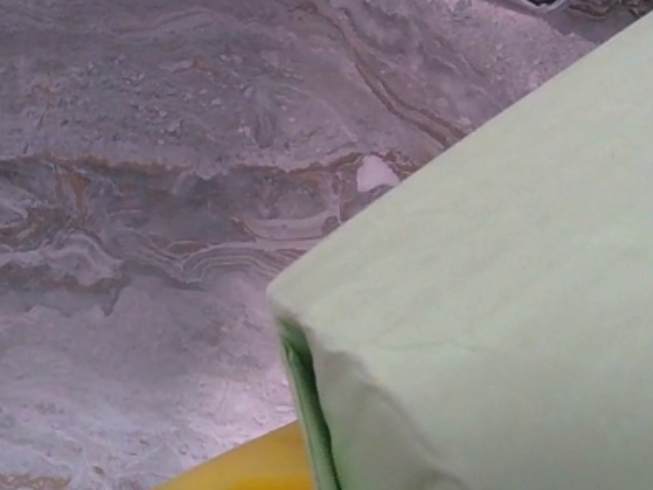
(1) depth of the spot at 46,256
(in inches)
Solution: 11.1 inches
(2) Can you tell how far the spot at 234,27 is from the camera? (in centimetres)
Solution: 31.0 centimetres
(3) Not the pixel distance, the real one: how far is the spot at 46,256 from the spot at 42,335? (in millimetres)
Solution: 33 millimetres
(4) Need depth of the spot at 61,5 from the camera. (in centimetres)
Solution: 29.6 centimetres
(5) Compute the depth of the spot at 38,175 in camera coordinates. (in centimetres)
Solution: 28.5 centimetres
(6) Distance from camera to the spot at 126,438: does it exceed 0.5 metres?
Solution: no
